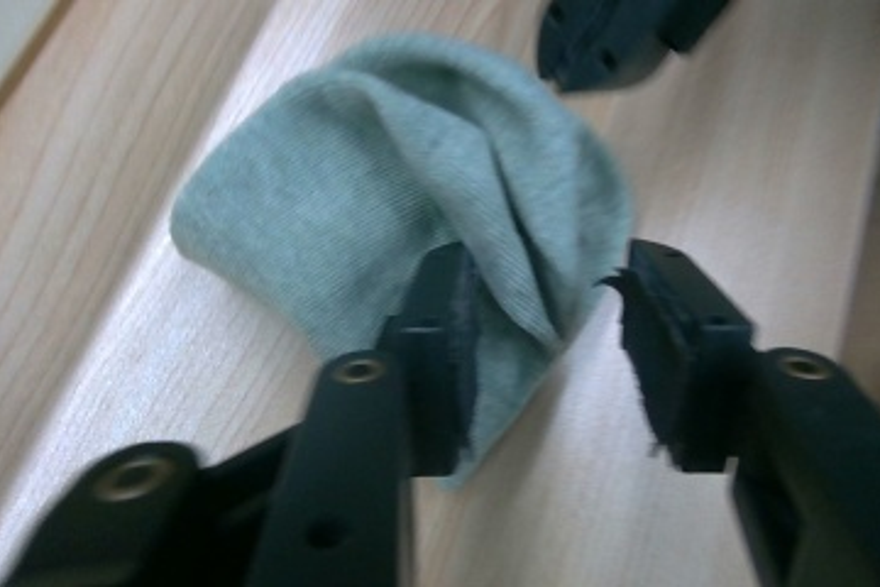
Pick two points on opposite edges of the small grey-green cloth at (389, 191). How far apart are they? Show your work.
True span ≈ 6.8 cm
Opposite edges: (277, 95), (565, 341)
Span in pixels = √((565 − 277)² + (341 − 95)²) = 379 px
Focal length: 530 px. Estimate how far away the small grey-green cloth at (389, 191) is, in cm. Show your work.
Depth = focal length × true span ÷ span in pixels = 530 × 6.8 ÷ 379 = 9.5 cm
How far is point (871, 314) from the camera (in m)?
0.204
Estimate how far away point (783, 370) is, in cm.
7.1
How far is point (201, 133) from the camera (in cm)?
13.1
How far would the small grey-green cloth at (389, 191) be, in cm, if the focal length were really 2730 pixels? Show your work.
Depth = focal length × true span ÷ span in pixels = 2730 × 6.8 ÷ 379 = 49.0 cm
